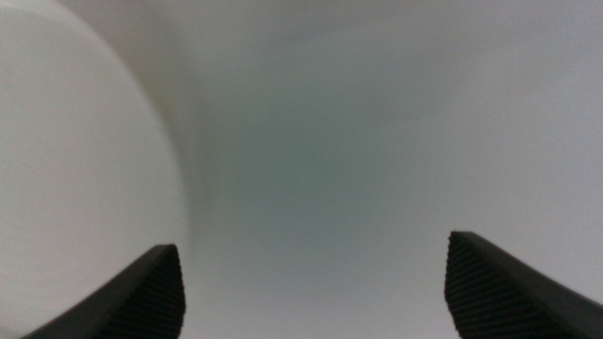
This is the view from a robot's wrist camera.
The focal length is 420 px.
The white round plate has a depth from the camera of 207 mm.
